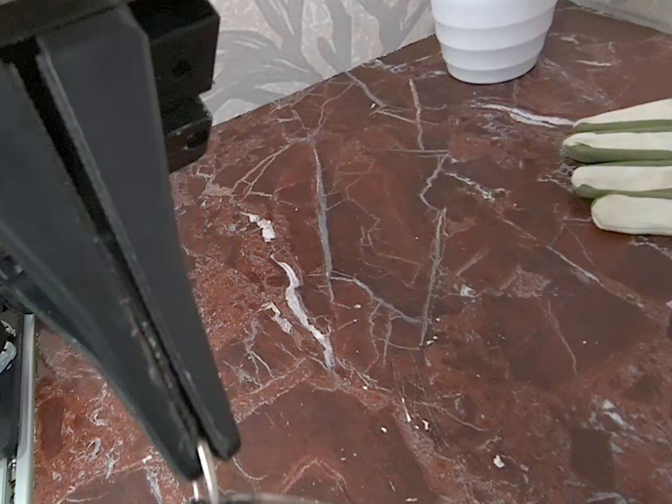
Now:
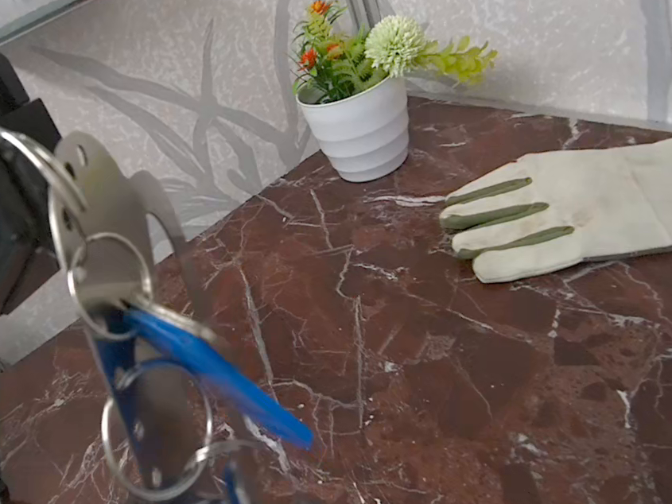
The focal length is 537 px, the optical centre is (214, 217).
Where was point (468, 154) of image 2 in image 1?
[612, 79]
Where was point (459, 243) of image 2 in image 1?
[581, 178]
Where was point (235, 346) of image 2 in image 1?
[295, 228]
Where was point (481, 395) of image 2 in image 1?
[568, 348]
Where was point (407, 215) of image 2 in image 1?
[520, 132]
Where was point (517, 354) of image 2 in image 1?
[622, 316]
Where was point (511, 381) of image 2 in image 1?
[609, 342]
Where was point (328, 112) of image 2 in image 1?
out of view
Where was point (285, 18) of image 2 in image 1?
out of view
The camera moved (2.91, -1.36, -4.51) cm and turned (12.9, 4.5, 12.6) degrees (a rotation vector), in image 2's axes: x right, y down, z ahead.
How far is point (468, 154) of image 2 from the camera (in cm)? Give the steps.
In image 1: (612, 79)
Lens distortion: small, but non-square pixels can throw off triangulation
Depth ~ 63.0 cm
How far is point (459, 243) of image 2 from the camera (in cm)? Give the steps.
In image 1: (581, 178)
Lens distortion: small
Corrected for the turn = (581, 178) rotated by (-12.9, -4.5, -12.6) degrees = (517, 227)
Disparity in x = 517 - 459 = 58 px
Pixels from centre = 517 - 214 = 303 px
Depth = (focal length * move right - pixels from centre * move ahead) / disparity = (537 * 2.91 - 303 * (-4.51)) / 58 = (1562.67 - (-1366.53)) / 58 = 2929.2 / 58 = 50.5 cm
